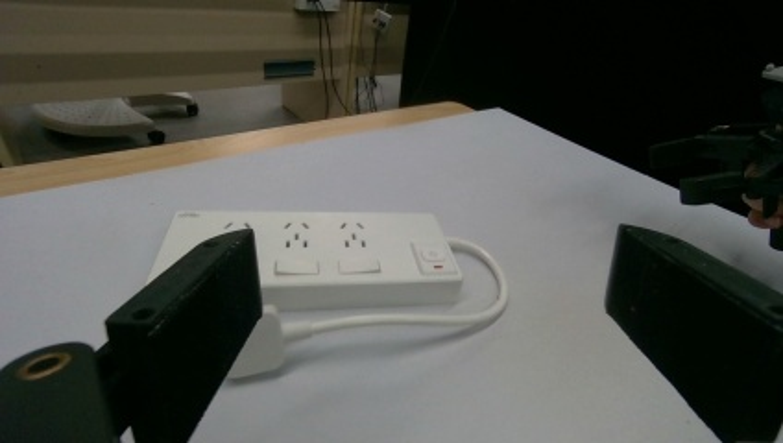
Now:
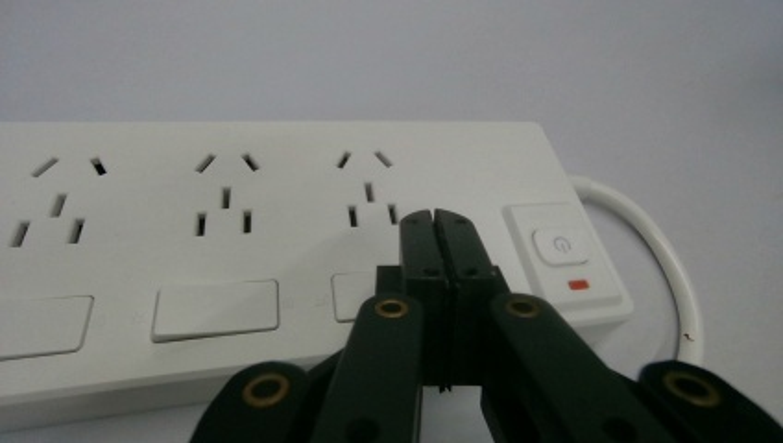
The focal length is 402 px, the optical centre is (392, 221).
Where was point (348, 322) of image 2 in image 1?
[344, 274]
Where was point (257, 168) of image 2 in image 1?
[308, 228]
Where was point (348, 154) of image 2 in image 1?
[345, 223]
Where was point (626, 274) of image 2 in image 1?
[477, 278]
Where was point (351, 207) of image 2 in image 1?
[346, 241]
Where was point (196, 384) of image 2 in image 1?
[288, 291]
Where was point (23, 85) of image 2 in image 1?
[197, 203]
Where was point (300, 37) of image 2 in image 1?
[321, 182]
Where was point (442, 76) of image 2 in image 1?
[393, 198]
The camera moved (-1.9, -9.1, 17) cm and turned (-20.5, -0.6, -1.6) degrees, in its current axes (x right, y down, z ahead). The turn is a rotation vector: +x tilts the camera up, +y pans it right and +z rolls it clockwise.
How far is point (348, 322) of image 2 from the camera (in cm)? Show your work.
In image 1: (344, 274)
Lens distortion: small
With the camera's turn undone = (344, 274) rotated by (20.5, 0.6, 1.6) degrees = (348, 127)
Shift in y = 127 - 322 = -195 px
Pixels from centre = 127 - 221 = -94 px
Depth = (focal length · move down - pixels from centre · move ahead) / shift = (402 · (-9.1) - (-94) · 17) / (-195) = (-3658.2 - (-1598)) / (-195) = -2060.2 / (-195) = 10.6 cm
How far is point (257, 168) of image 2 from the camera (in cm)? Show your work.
In image 1: (308, 228)
Lens distortion: small
With the camera's turn undone = (308, 228) rotated by (20.5, 0.6, 1.6) degrees = (309, 76)
Shift in y = 76 - 168 = -92 px
Pixels from centre = 76 - 221 = -145 px
Depth = (focal length · move down - pixels from centre · move ahead) / shift = (402 · (-9.1) - (-145) · 17) / (-92) = (-3658.2 - (-2465)) / (-92) = -1193.2 / (-92) = 13.0 cm
